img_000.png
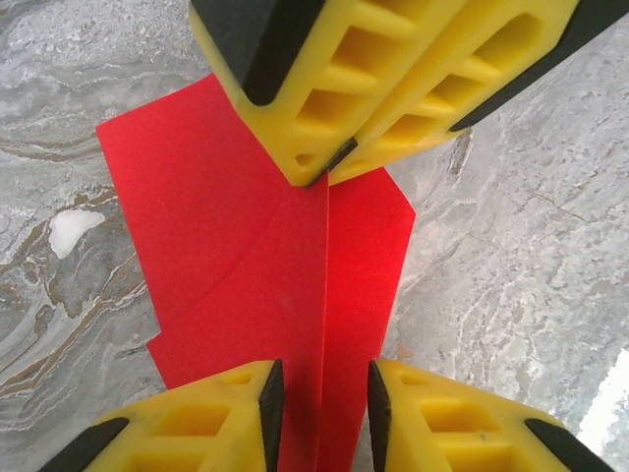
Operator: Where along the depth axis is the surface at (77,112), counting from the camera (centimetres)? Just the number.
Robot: 16.6
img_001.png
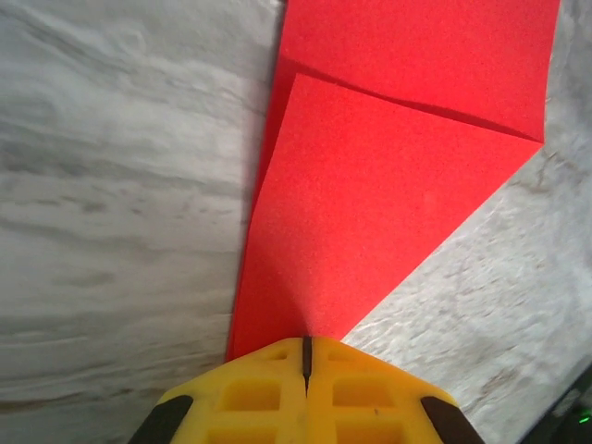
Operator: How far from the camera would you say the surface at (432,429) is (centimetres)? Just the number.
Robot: 5.4
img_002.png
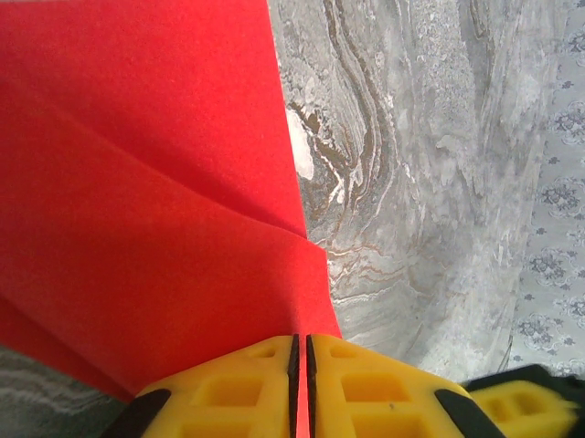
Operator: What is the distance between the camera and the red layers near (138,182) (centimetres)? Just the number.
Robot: 6.0
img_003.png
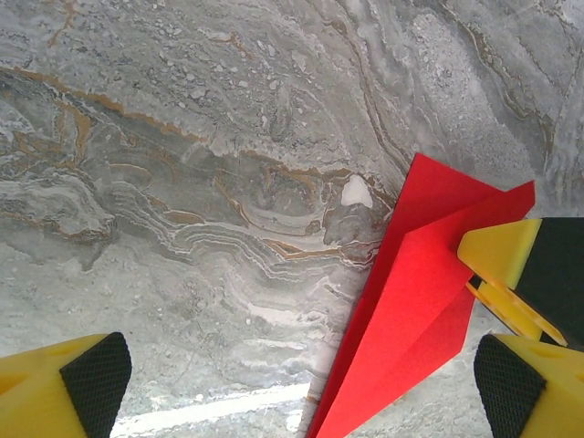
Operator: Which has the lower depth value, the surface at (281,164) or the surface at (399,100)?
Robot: surface at (281,164)
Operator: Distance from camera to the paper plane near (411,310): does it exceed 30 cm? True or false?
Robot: false
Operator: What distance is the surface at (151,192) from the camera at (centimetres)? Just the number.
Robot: 15.1
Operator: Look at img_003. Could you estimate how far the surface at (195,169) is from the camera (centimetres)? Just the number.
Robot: 15.9
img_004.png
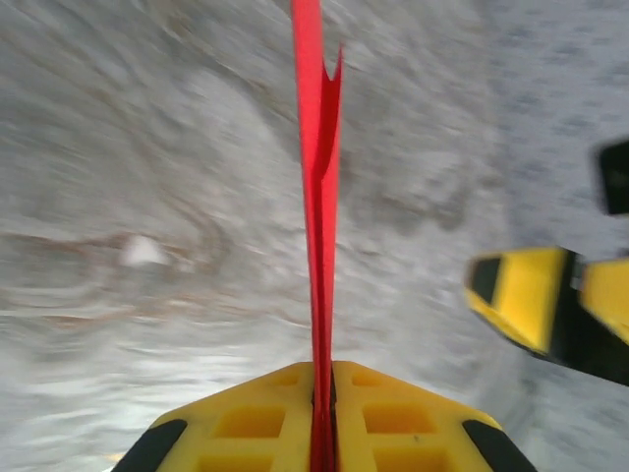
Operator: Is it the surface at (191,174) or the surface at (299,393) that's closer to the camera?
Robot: surface at (299,393)
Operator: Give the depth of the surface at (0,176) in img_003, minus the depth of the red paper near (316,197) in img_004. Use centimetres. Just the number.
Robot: 5.9
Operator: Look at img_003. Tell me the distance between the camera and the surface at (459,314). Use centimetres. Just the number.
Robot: 23.4
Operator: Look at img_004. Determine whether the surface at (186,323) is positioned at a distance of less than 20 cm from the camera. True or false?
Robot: false
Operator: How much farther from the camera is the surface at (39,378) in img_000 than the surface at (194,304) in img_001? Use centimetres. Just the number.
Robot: 5.2
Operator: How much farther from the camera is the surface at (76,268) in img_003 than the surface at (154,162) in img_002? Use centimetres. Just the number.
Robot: 7.4
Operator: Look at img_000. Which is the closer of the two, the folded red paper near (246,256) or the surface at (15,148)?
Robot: folded red paper near (246,256)
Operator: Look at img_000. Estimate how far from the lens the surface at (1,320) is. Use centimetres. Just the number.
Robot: 13.3
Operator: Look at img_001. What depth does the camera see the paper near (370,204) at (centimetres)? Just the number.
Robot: 9.2
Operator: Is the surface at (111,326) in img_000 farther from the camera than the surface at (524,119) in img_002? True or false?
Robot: false
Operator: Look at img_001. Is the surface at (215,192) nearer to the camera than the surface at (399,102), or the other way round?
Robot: surface at (215,192)
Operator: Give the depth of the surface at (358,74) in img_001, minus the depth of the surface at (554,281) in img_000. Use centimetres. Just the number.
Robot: -4.1
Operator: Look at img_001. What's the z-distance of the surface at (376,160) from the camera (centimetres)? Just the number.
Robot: 8.9
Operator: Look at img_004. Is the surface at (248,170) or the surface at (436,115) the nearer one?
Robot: surface at (248,170)
